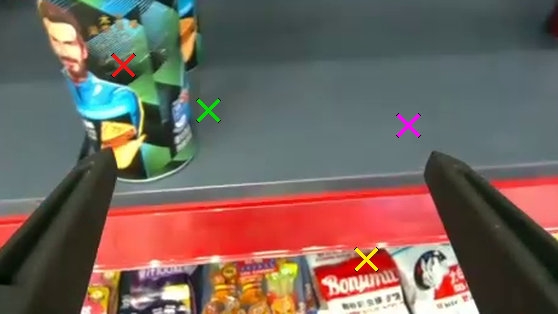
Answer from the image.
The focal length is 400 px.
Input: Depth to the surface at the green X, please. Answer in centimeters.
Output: 30.4
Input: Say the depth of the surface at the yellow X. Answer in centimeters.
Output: 65.3
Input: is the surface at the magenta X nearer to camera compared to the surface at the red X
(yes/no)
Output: no
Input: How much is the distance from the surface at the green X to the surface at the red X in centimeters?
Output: 11.3
